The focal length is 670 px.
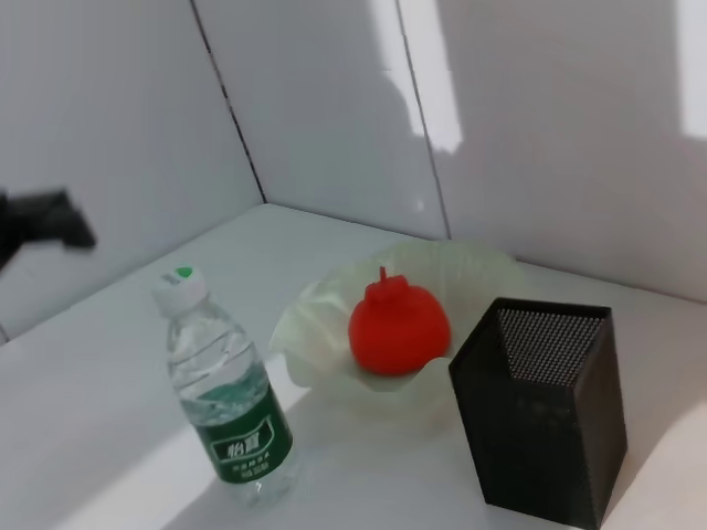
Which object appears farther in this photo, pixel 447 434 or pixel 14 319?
pixel 14 319

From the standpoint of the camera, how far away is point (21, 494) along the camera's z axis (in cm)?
58.6

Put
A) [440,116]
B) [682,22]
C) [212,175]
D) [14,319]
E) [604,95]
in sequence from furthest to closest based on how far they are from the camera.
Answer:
[212,175] > [14,319] > [440,116] > [604,95] > [682,22]

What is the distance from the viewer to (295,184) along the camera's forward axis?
95.8 cm

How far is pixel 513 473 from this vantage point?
1.292 ft

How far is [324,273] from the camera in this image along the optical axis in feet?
2.571

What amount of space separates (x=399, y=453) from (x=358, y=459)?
3.1 centimetres

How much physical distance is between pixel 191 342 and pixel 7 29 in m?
0.592

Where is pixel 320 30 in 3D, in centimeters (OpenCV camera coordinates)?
(-4.3, -25.7, 73.2)

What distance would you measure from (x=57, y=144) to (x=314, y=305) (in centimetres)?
46.5

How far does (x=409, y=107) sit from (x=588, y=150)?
207mm

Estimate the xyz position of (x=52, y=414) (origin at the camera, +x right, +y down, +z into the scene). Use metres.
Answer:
(-0.314, 0.151, 0.687)

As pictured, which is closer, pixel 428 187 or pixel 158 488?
pixel 158 488

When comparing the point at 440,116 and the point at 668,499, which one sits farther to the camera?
the point at 440,116

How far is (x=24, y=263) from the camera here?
883mm

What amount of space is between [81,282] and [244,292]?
0.277m

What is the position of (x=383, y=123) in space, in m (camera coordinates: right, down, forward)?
(0.025, -0.157, 0.730)

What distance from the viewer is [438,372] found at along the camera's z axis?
471mm

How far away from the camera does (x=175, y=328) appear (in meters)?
0.427

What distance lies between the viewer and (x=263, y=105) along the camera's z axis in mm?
910

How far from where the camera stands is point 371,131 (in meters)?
0.756

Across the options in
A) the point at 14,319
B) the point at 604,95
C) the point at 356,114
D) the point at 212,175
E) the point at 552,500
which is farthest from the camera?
the point at 212,175

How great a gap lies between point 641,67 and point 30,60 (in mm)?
705
